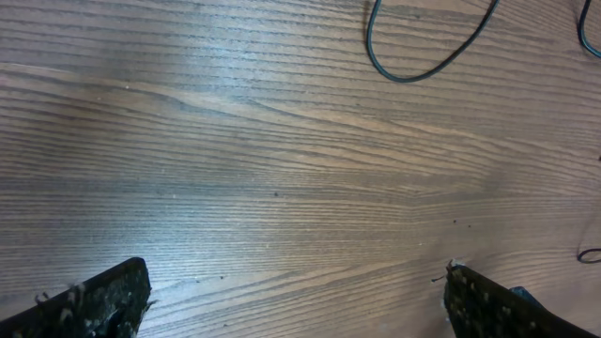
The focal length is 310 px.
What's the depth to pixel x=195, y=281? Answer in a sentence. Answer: Relative to the camera, pixel x=195, y=281 sits at a depth of 27.4 centimeters.
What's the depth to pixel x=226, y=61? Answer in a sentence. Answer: Relative to the camera, pixel x=226, y=61 sits at a depth of 23.0 centimeters.
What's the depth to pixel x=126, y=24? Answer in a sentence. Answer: Relative to the camera, pixel x=126, y=24 sits at a depth of 20.0 centimeters.
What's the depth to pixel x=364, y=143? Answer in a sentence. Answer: Relative to the camera, pixel x=364, y=143 sits at a depth of 29.8 centimeters.
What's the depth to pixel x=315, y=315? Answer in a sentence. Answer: Relative to the camera, pixel x=315, y=315 sits at a depth of 34.1 centimeters.
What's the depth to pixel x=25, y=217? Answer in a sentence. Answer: Relative to the camera, pixel x=25, y=217 sits at a depth of 21.1 centimeters.
